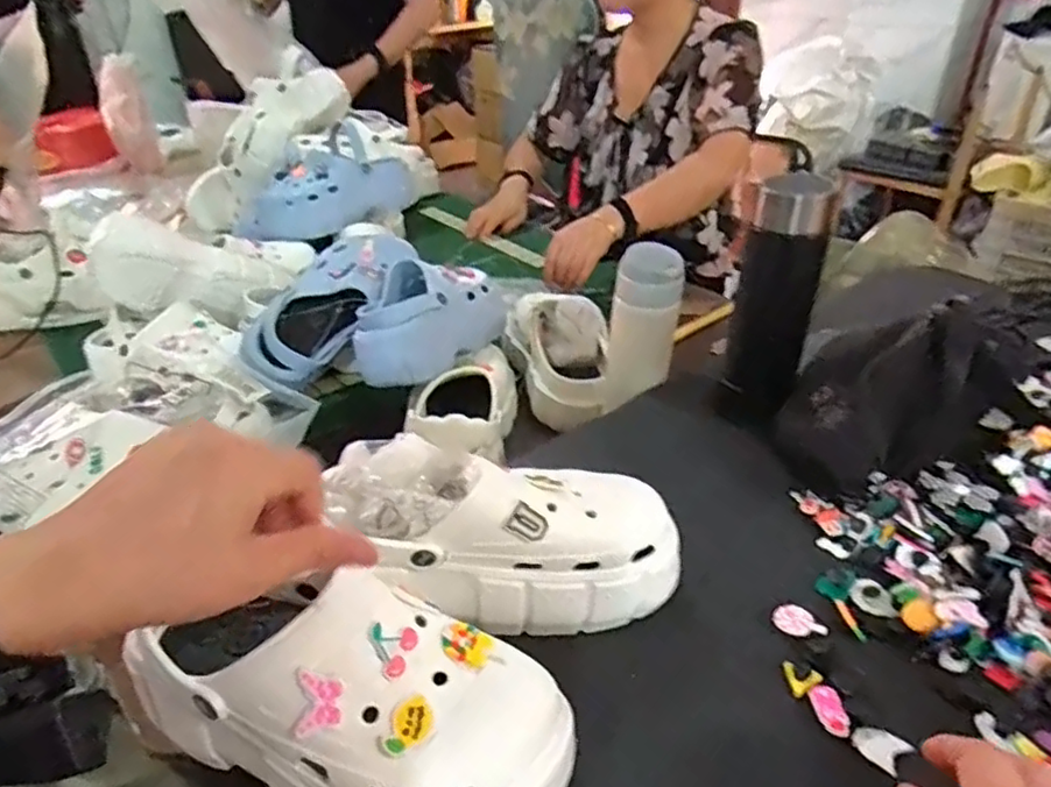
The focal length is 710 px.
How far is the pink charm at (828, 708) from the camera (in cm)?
40.9
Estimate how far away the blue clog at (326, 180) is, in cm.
115.7
